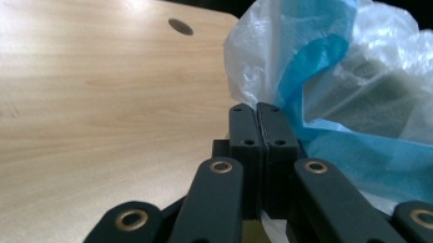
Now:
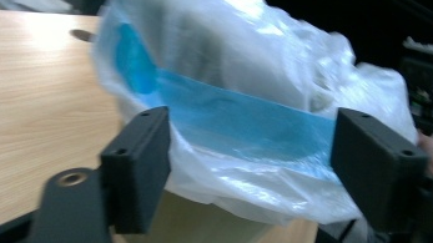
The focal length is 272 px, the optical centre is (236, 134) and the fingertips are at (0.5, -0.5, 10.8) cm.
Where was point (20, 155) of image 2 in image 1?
[112, 151]
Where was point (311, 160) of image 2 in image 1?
out of view
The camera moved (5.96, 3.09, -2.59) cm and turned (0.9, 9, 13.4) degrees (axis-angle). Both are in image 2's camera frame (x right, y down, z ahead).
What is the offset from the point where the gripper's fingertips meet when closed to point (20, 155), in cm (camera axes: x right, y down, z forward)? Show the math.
In image 1: (112, 151)
Lens distortion: small
Corrected for the turn = (112, 151) rotated by (-0.9, -9, -13.4) degrees = (65, 193)
Disparity in x = 65 - 20 = 45 px
Pixels from centre = 65 - 236 = -171 px
Depth = (focal length * move right - pixels from centre * move ahead) / disparity = (272 * 5.96 - (-171) * (-2.59)) / 45 = (1621.12 - 442.89) / 45 = 1178.23 / 45 = 26.2 cm
Right of the camera ~ -21.1 cm
Down from the camera ~ 2.0 cm
Offset = (right, down, depth) - fingertips = (-21.1, 2.0, 26.2) - (0.5, -0.5, 10.8) = (-21.6, 2.5, 15.4) cm
Would closing now pinch that exact spot? no
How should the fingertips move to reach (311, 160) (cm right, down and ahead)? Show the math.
In image 1: out of view, so can't triangulate
Estimated depth ~ 13.7 cm
Right of the camera = (x - centre x) * depth / focal length = (311 - 236) * 13.7 / 272 = 3.8 cm
Down from the camera = (y - centre y) * depth / focal length = (160 - 134) * 13.7 / 272 = 1.3 cm
Offset = (right, down, depth) - fingertips = (3.8, 1.3, 13.7) - (0.5, -0.5, 10.8) = (3.3, 1.8, 2.9) cm
Would closing now pinch that exact spot? no
